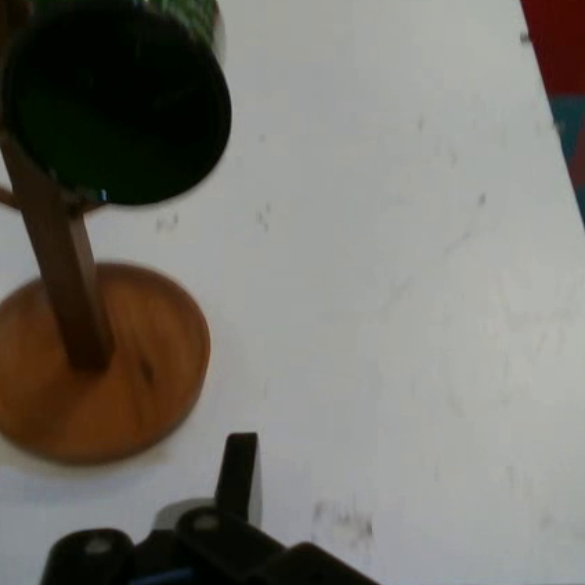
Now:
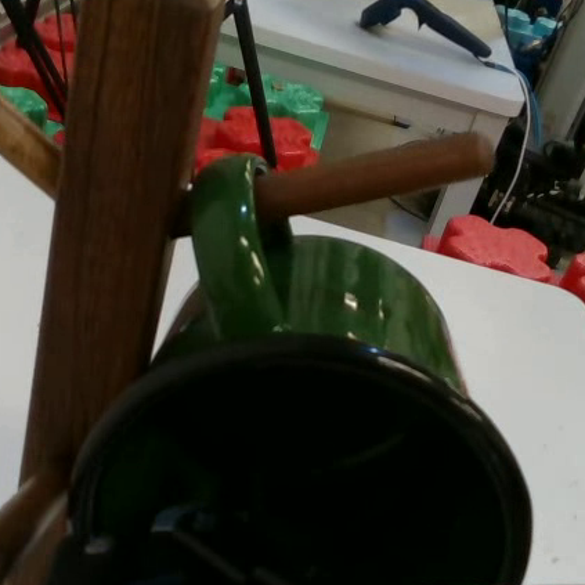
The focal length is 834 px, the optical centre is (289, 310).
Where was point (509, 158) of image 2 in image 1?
out of view
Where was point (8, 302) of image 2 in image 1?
hidden
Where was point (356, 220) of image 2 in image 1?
out of view
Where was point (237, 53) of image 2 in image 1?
out of view
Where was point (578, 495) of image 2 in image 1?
[479, 110]
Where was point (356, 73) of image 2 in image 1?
out of view
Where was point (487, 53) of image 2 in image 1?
out of view
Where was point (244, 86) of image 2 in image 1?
out of view
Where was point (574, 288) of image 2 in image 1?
out of view
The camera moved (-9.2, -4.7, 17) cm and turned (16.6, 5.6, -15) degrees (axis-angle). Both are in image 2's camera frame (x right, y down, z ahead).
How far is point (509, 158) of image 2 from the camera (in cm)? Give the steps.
Same point in image 1: out of view, so can't triangulate
Depth ≈ 210.5 cm
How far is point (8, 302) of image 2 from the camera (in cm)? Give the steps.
Same point in image 1: hidden, so can't triangulate
Depth ≈ 58.8 cm
